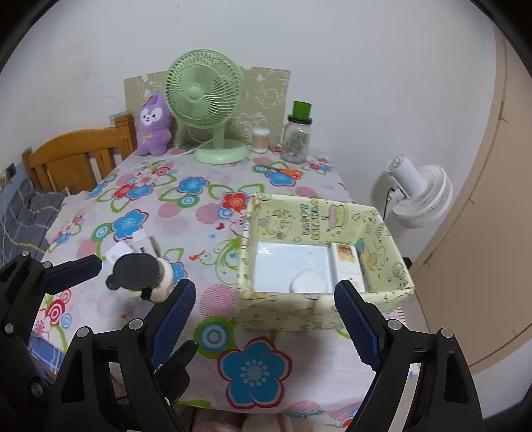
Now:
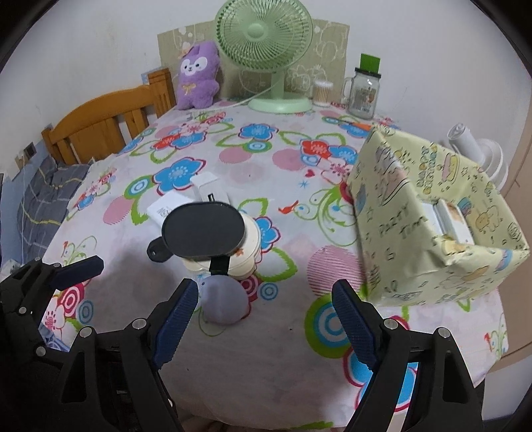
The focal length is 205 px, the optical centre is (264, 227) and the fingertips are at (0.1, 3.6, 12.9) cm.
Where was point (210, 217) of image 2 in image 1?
[140, 263]
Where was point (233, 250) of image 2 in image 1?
[155, 285]
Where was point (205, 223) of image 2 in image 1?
[137, 267]
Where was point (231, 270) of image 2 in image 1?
[152, 298]
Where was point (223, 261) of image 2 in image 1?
[148, 291]
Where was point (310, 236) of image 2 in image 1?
[206, 277]
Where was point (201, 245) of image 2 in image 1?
[134, 281]
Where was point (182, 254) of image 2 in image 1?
[124, 286]
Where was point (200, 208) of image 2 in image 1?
[135, 257]
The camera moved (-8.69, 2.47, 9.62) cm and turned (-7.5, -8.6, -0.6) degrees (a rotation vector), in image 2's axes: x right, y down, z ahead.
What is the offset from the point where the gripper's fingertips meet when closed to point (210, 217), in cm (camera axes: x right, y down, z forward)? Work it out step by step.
In image 1: (140, 263)
Lens distortion: too large to triangulate
Depth by eye ~ 18.0 cm
Right of the camera ~ -4.9 cm
Down from the camera ~ -0.9 cm
Offset = (right, down, depth) - fingertips = (-4.9, -0.9, 18.0) - (0.1, 3.6, 12.9) = (-5.0, -4.5, 5.1) cm
Between the fingers? no
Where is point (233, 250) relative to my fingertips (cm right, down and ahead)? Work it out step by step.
In image 1: (155, 285)
Lens distortion: too large to triangulate
Depth by eye ~ 18.5 cm
Right of the camera = (x - centre x) * depth / focal length = (233 - 264) * 18.5 / 205 = -2.8 cm
Down from the camera = (y - centre y) * depth / focal length = (250 - 227) * 18.5 / 205 = 2.1 cm
Offset = (right, down, depth) - fingertips = (-2.8, 2.1, 18.5) - (0.1, 3.6, 12.9) = (-2.9, -1.5, 5.6) cm
Between the fingers? no
